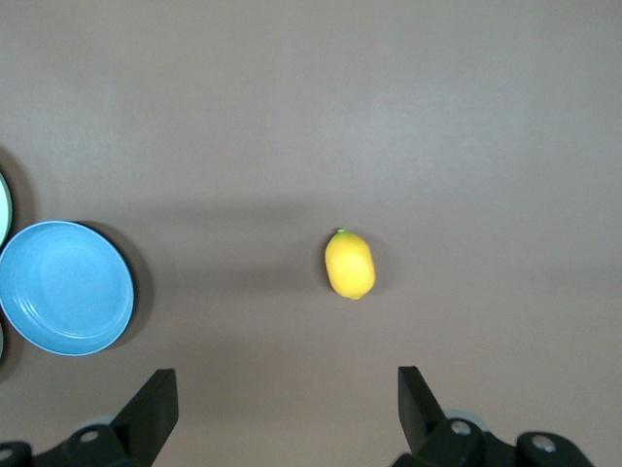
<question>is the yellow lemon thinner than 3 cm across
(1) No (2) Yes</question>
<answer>(1)</answer>
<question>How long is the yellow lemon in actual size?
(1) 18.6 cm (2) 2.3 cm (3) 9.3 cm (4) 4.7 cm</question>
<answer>(3)</answer>
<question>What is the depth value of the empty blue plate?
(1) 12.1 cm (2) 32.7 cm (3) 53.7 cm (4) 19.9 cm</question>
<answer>(3)</answer>
